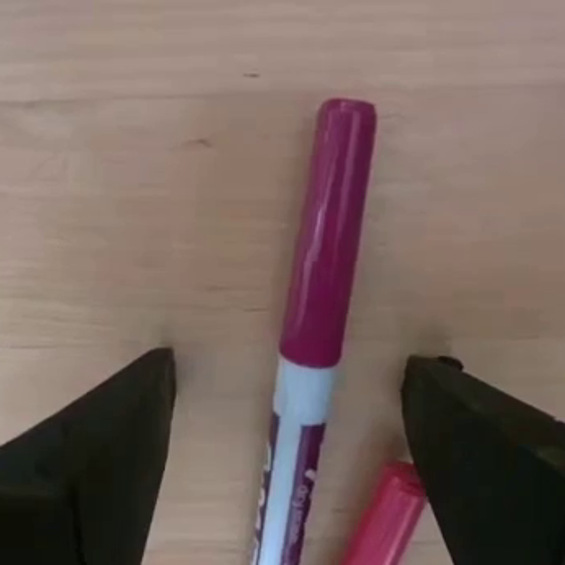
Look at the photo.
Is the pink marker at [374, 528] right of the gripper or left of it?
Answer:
Right.
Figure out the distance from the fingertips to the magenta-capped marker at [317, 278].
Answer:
Roughly 31 mm.
